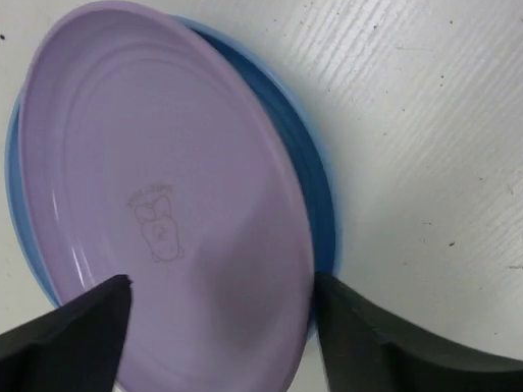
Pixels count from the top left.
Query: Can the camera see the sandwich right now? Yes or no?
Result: No
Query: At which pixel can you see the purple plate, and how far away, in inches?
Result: (162, 217), 8 inches
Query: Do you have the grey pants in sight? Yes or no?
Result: No
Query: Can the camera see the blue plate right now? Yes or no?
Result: Yes
